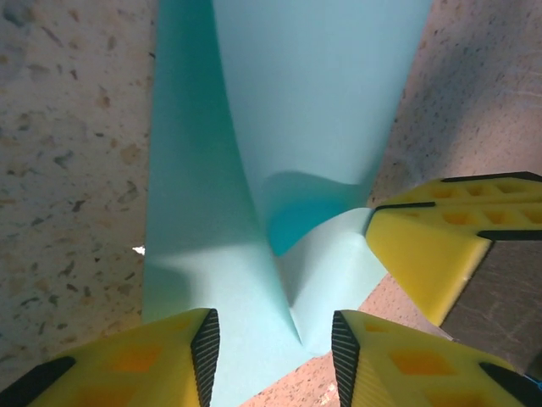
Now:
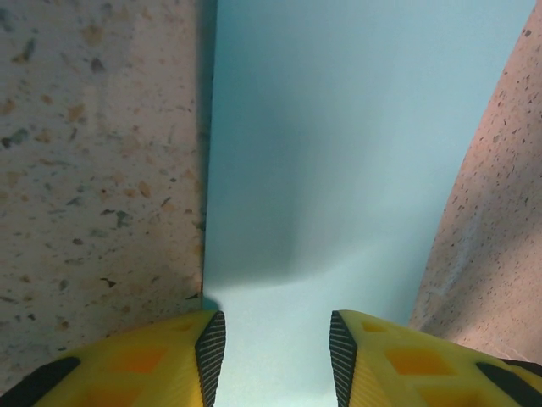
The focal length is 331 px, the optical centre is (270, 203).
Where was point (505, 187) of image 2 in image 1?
[466, 109]
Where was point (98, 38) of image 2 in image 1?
out of view
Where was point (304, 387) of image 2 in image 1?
[305, 279]
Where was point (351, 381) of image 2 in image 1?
on the gripper
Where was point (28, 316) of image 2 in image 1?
[70, 71]
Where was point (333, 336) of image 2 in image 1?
on the gripper
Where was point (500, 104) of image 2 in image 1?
[472, 13]
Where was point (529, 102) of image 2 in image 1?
[490, 22]
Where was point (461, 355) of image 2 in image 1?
on the gripper
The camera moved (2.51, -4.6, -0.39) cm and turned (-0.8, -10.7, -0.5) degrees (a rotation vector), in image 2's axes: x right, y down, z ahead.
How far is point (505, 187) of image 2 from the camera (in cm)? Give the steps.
Match in image 1: (466, 109)
Lens distortion: small
Corrected for the turn = (466, 109) rotated by (0.8, 10.7, 0.5) degrees = (563, 92)
Parallax in y = 92 − 187 = -95 px
Pixels from centre = 92 − 203 = -111 px
Depth = (focal length × move down − pixels from centre × move ahead) / parallax = (331 × (-4.6) − (-111) × (-0.39)) / (-95) = (-1522.6 − 43.29) / (-95) = -1565.89 / (-95) = 16.5 cm
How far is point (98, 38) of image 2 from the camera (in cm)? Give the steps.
Match in image 1: out of view, so can't triangulate
Depth ≈ 5.3 cm
